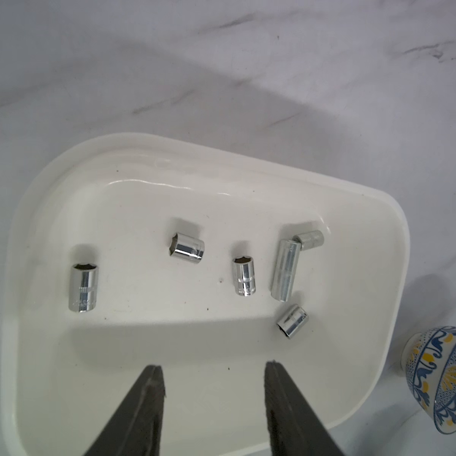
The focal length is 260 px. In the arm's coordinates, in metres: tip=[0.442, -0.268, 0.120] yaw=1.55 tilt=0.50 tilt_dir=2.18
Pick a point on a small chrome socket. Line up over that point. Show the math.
Small chrome socket: pixel (185, 247)
Spot straight below the gripper: (148, 280)
Offset right in the image ≈ 0.026 m
Offset up in the image ≈ 0.021 m
Image right, in the arm's axes = (cos(yaw), sin(yaw)) = (cos(1.55), sin(1.55)) = (0.021, 1.000)
Image up, in the arm's axes = (-sin(yaw), cos(yaw)) = (-1.000, 0.021)
Move = offset right × image right + offset up × image up = 0.026 × (0.021, 1.000) + 0.021 × (-1.000, 0.021) = (-0.020, 0.026) m
New position = tip + move = (0.442, -0.268) + (-0.020, 0.026) = (0.422, -0.242) m
Distance to move = √((-0.020)² + 0.026²) = 0.033 m
Lined up before the move (within 0.02 m)? 0.033 ≥ 0.02, so no
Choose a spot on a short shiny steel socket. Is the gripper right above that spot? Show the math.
Short shiny steel socket: pixel (84, 273)
Spot straight below the gripper: (148, 280)
Offset right in the image ≈ -0.040 m
Offset up in the image ≈ 0.014 m
Image right, in the arm's axes = (cos(yaw), sin(yaw)) = (cos(1.55), sin(1.55)) = (0.021, 1.000)
Image up, in the arm's axes = (-sin(yaw), cos(yaw)) = (-1.000, 0.021)
Move = offset right × image right + offset up × image up = -0.040 × (0.021, 1.000) + 0.014 × (-1.000, 0.021) = (-0.015, -0.040) m
New position = tip + move = (0.442, -0.268) + (-0.015, -0.040) = (0.427, -0.308) m
Distance to move = √((-0.015)² + (-0.040)²) = 0.043 m
Lined up (within 0.02 m)? 0.043 ≥ 0.02, so no
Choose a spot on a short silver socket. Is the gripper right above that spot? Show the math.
Short silver socket: pixel (312, 239)
Spot straight below the gripper: (148, 280)
Offset right in the image ≈ 0.137 m
Offset up in the image ≈ 0.018 m
Image right, in the arm's axes = (cos(yaw), sin(yaw)) = (cos(1.55), sin(1.55)) = (0.021, 1.000)
Image up, in the arm's axes = (-sin(yaw), cos(yaw)) = (-1.000, 0.021)
Move = offset right × image right + offset up × image up = 0.137 × (0.021, 1.000) + 0.018 × (-1.000, 0.021) = (-0.015, 0.137) m
New position = tip + move = (0.442, -0.268) + (-0.015, 0.137) = (0.427, -0.131) m
Distance to move = √((-0.015)² + 0.137²) = 0.138 m
Lined up (within 0.02 m)? 0.138 ≥ 0.02, so no
